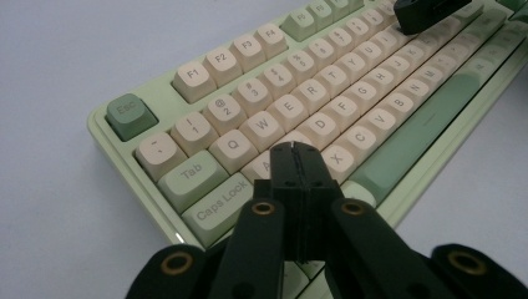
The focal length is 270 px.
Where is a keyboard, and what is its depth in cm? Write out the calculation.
Position in the image: (206, 87)
Edges: (98, 144), (500, 94)
Size in the image = √((500 − 98)² + (144 − 94)²) = 405 px
True size ≈ 24.1 cm
Distance from the camera = focal length × true size / size in the image = 270 × 24.1 / 405 = 16.1 cm
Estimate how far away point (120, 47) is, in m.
0.209
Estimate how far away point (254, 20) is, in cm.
23.9
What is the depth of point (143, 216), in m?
0.140
